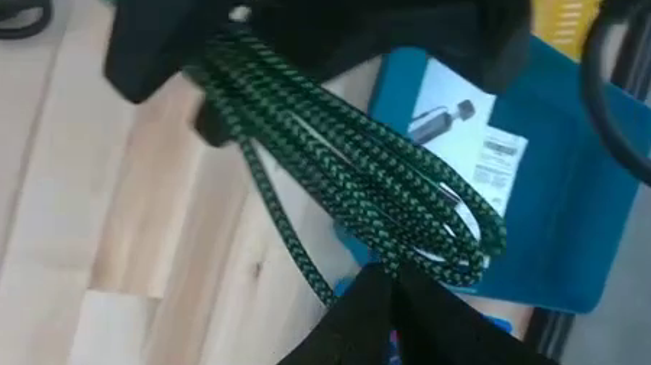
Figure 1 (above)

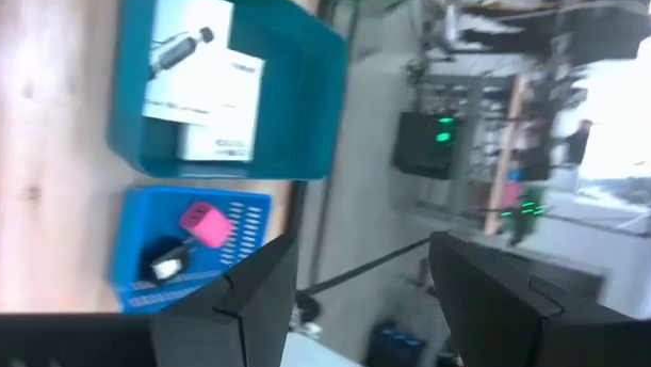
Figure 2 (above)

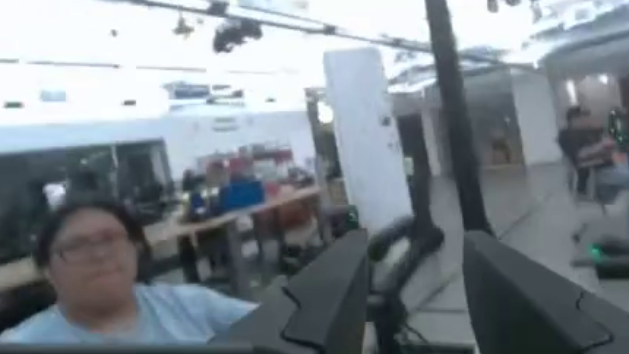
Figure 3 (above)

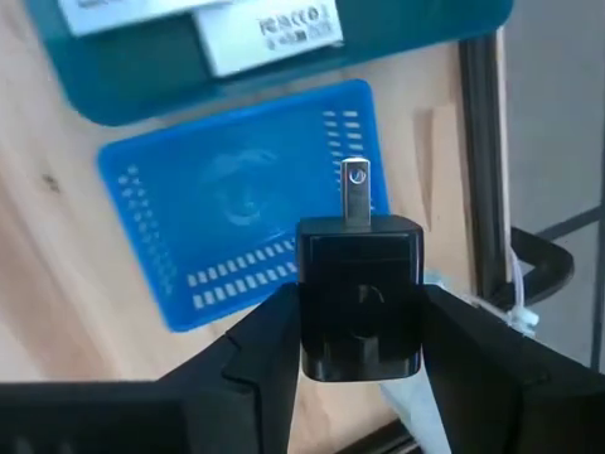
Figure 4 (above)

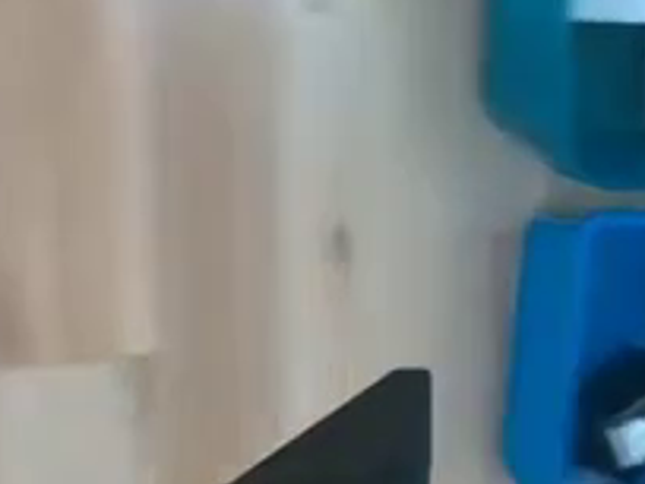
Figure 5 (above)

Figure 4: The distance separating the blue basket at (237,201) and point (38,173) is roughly 0.118 meters.
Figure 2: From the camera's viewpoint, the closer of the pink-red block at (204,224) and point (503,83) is the pink-red block at (204,224).
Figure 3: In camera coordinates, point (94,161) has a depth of 4.116 meters.
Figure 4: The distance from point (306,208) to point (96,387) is 0.272 meters.
